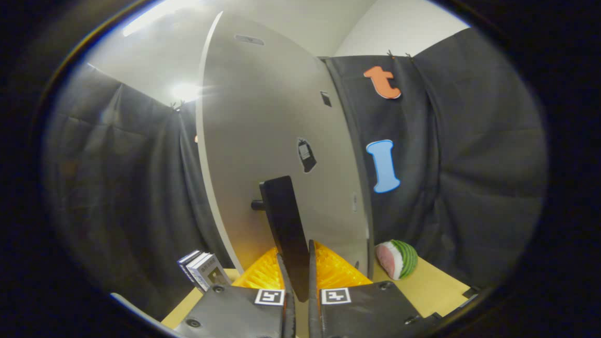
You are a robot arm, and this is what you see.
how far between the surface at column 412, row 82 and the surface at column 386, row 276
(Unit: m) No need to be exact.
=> 1.13
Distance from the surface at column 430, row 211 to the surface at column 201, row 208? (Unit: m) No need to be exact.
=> 1.31
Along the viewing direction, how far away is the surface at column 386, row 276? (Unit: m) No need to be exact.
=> 0.51
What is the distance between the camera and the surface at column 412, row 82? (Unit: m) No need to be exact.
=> 0.69
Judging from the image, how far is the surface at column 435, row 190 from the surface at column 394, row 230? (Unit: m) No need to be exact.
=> 0.35
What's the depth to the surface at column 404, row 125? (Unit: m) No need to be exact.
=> 0.74
